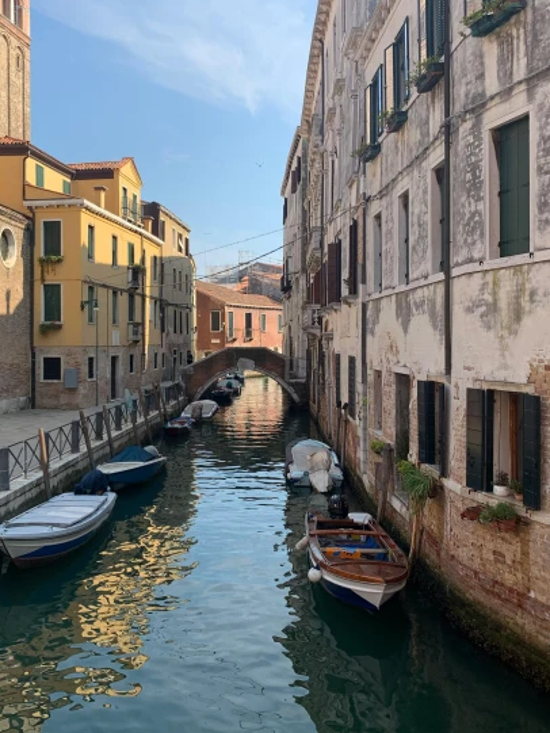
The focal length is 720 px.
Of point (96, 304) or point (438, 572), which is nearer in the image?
point (438, 572)

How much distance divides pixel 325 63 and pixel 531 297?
20625 millimetres

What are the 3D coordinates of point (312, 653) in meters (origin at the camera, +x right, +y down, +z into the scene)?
(0.46, 3.57, 9.13)

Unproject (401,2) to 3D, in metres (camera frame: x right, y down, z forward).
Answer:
(2.20, -6.35, 12.47)

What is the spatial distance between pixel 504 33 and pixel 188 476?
622 inches

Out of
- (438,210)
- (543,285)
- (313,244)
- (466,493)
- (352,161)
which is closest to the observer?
(543,285)

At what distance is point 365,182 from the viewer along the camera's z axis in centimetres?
1572

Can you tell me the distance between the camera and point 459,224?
9.35 meters

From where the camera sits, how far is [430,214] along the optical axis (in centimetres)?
1064

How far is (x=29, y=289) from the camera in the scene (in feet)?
87.9

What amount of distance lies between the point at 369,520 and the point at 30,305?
18.9 m

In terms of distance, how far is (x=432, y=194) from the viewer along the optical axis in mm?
10652

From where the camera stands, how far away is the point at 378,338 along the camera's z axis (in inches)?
573

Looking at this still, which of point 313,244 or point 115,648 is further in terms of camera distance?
point 313,244

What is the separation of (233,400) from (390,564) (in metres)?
35.8

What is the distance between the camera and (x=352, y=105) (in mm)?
18196

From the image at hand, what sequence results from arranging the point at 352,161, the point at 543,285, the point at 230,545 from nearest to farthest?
the point at 543,285 → the point at 230,545 → the point at 352,161

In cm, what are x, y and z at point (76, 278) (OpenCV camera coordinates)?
(-761, -338, 2717)

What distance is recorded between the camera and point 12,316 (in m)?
25.6

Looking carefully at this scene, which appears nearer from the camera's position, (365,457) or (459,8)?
(459,8)

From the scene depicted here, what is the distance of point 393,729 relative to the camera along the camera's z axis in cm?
730

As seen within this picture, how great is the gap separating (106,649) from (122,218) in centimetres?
2507

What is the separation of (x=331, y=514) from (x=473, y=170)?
23.3ft
